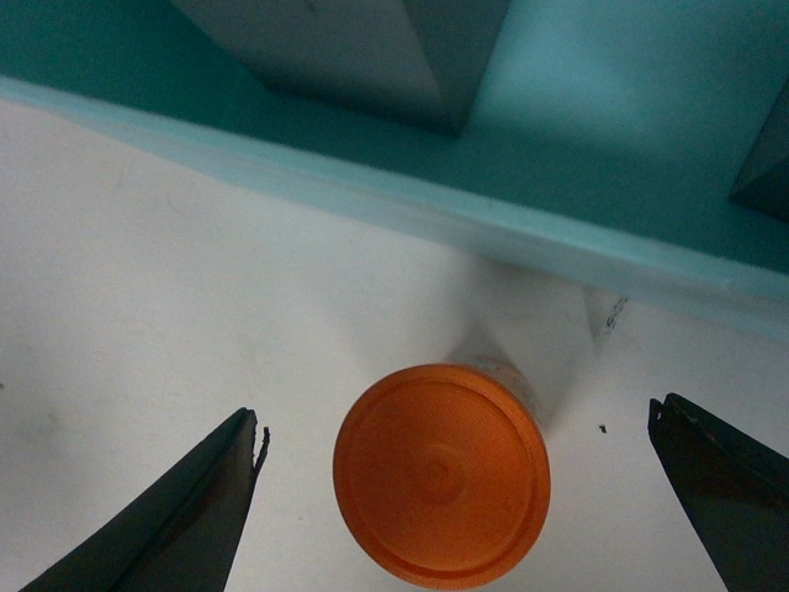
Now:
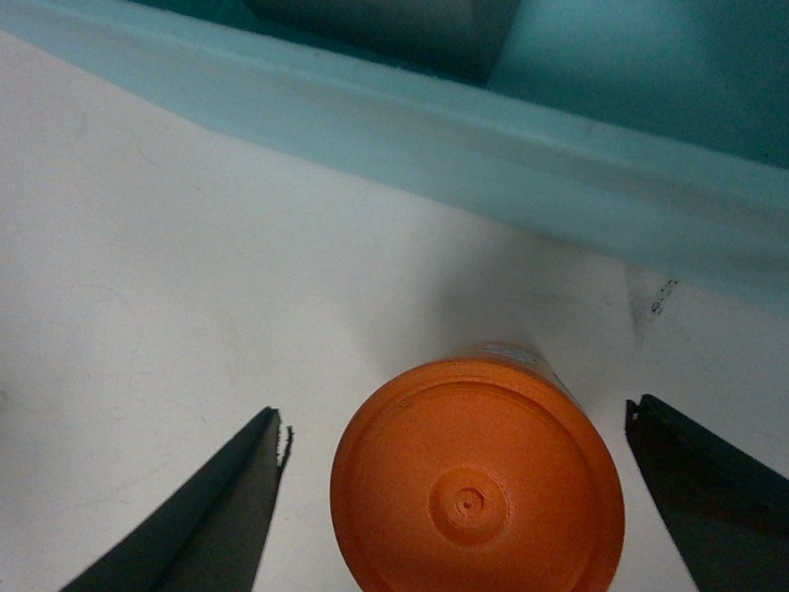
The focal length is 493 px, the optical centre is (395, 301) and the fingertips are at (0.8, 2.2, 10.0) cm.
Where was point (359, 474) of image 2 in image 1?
[354, 451]
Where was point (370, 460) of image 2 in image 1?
[362, 441]
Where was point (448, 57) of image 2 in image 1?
[424, 119]
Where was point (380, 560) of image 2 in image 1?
[369, 516]
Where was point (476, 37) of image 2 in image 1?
[445, 107]
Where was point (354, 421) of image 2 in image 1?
[349, 412]
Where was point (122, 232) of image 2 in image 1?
[156, 273]
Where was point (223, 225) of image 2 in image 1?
[242, 264]
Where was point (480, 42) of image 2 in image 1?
[449, 109]
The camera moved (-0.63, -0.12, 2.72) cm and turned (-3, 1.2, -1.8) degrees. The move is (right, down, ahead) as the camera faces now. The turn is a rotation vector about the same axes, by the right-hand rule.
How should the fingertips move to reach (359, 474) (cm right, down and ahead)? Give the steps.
Match in image 1: (354, 451)
Lens distortion: small
With the camera's turn undone = (354, 451) rotated by (3, -1.2, 1.8) degrees = (340, 422)
Shift in y = 422 − 474 = -52 px
Pixels from centre = 422 − 301 = 121 px
Depth = (focal length × move down − pixels from centre × move ahead) ÷ shift = (493 × (-0.12) − 121 × 2.72) ÷ (-52) = (-59.16 − 329.12) ÷ (-52) = -388.28 ÷ (-52) = 7.5 cm
Right of the camera = (x − centre x) × depth ÷ focal length = (359 − 395) × 7.5 ÷ 493 = -0.5 cm
Down from the camera = (y − centre y) × depth ÷ focal length = (474 − 301) × 7.5 ÷ 493 = 2.6 cm
Offset = (right, down, depth) − fingertips = (-0.5, 2.6, 7.5) − (0.8, 2.2, 10.0) = (-1.3, 0.4, -2.5) cm
Between the fingers? yes
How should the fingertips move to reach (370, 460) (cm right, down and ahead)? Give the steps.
Match in image 1: (362, 441)
Lens distortion: small
With the camera's turn undone = (362, 441) rotated by (3, -1.2, 1.8) degrees = (348, 412)
Shift in y = 412 − 460 = -48 px
Pixels from centre = 412 − 301 = 111 px
Depth = (focal length × move down − pixels from centre × move ahead) ÷ shift = (493 × (-0.12) − 111 × 2.72) ÷ (-48) = (-59.16 − 301.92) ÷ (-48) = -361.08 ÷ (-48) = 7.5 cm
Right of the camera = (x − centre x) × depth ÷ focal length = (370 − 395) × 7.5 ÷ 493 = -0.4 cm
Down from the camera = (y − centre y) × depth ÷ focal length = (460 − 301) × 7.5 ÷ 493 = 2.4 cm
Offset = (right, down, depth) − fingertips = (-0.4, 2.4, 7.5) − (0.8, 2.2, 10.0) = (-1.2, 0.2, -2.5) cm
Between the fingers? maybe
